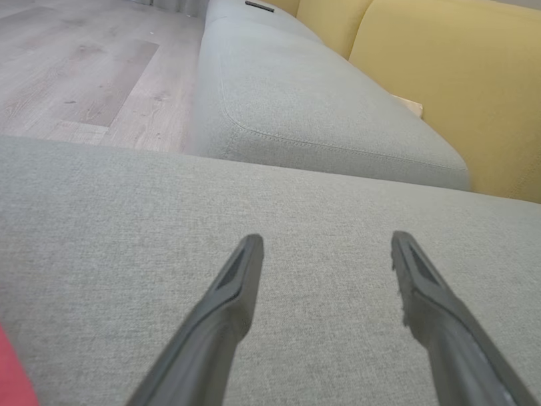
Query: Depth of the spot at pixel (499, 133) from the viewer?
Result: roughly 0.646 m
Query: Checking: how far is the spot at pixel (177, 181) from my camera right now?
Result: roughly 0.286 m
Query: Can you tell me whether the yellow backrest seen at (498, 93) or the spot at pixel (5, 391) is closer to the camera?
Result: the spot at pixel (5, 391)
Query: For this image, determine the depth of the spot at pixel (275, 16).
Result: roughly 1.655 m
Query: How far away does the spot at pixel (485, 252) sit from the point where this was shot?
Result: roughly 0.280 m
